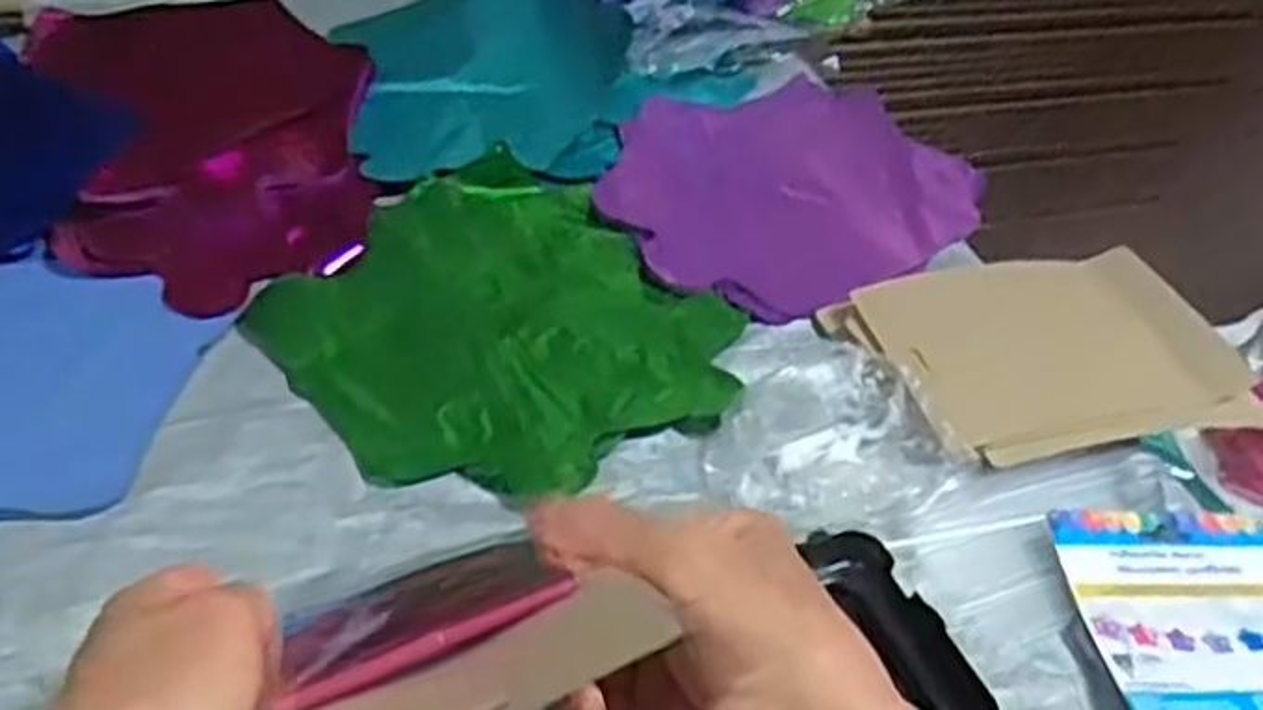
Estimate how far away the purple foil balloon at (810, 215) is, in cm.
77.2
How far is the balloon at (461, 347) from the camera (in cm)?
64.5
